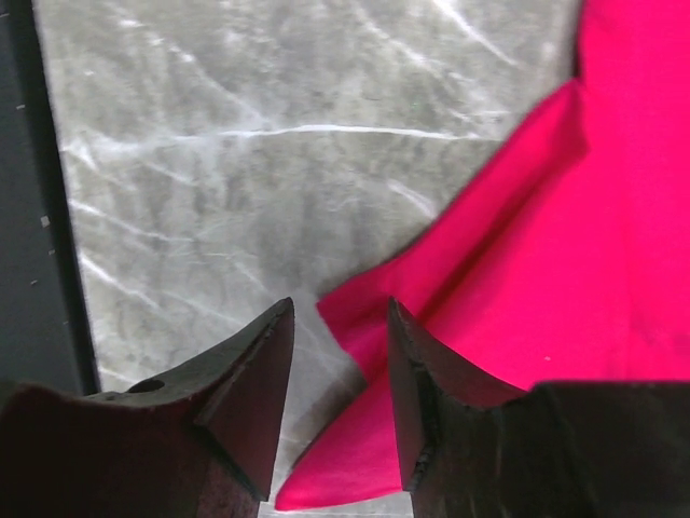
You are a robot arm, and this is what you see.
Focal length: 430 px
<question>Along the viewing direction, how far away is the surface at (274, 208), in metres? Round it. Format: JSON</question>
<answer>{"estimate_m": 0.14}</answer>
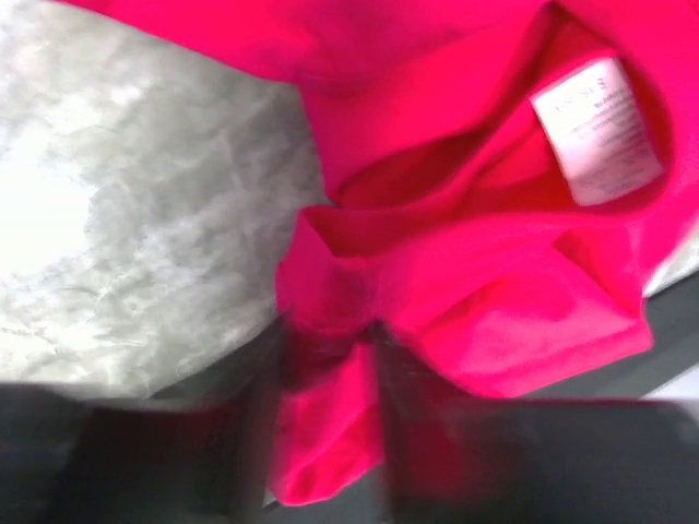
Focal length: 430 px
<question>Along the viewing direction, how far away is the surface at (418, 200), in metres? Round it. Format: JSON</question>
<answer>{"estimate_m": 0.12}</answer>
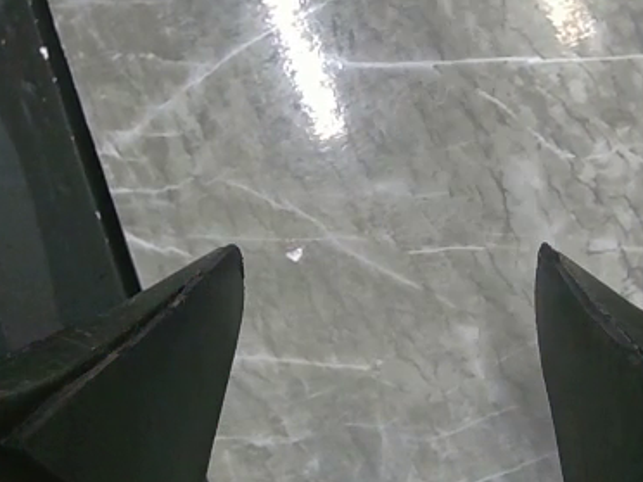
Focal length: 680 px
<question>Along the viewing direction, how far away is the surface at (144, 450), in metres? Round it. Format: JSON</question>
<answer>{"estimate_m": 0.10}</answer>
